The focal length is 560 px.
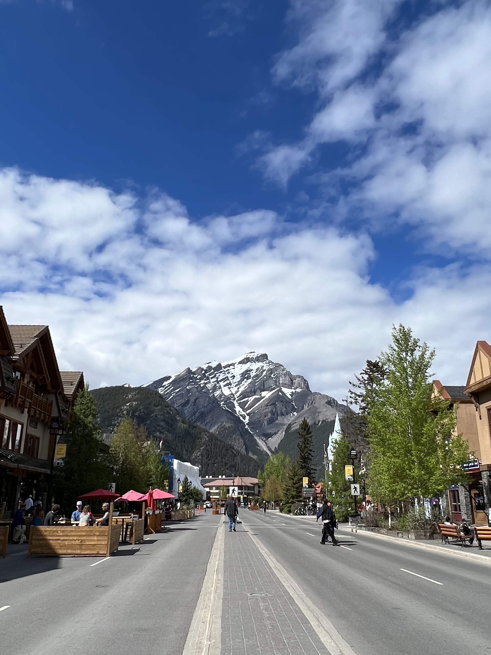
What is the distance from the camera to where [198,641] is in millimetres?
7325

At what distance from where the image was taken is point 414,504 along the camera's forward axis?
38.5m

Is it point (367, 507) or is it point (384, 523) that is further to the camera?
point (367, 507)

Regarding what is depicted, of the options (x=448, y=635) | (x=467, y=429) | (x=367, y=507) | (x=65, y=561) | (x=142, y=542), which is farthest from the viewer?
(x=367, y=507)

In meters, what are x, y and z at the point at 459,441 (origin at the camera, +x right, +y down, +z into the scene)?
(11.85, 6.34, 31.49)

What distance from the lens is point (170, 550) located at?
22335 millimetres

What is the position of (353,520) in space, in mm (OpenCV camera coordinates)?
(8731, 15660, 45866)

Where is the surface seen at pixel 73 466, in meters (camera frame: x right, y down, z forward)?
(-11.13, 9.02, 36.15)

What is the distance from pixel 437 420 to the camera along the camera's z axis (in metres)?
31.8

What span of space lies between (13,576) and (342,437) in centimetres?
4746

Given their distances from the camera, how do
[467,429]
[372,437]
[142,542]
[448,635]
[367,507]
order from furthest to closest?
[367,507]
[467,429]
[372,437]
[142,542]
[448,635]

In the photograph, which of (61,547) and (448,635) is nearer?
(448,635)

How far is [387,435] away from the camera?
104 feet

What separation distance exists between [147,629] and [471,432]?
36.2 meters

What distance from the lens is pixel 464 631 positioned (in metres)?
8.59

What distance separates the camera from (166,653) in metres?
6.99

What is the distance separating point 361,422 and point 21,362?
3337 centimetres

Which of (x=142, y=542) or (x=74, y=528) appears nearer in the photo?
(x=74, y=528)

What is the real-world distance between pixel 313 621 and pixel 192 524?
45.9 metres

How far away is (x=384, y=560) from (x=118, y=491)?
2895 cm

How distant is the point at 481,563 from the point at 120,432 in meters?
38.4

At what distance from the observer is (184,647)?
7191mm

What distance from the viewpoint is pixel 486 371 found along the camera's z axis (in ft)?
116
